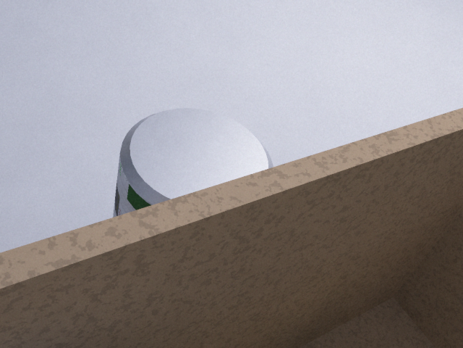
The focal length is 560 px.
the surface at (292, 156) depth estimate (centimeters): 44
the surface at (444, 240) camera range (centimeters): 32
distant one of the surface at (422, 253), the surface at (247, 164): surface at (422, 253)
sensor-to-surface at (425, 251) distance (centimeters): 32
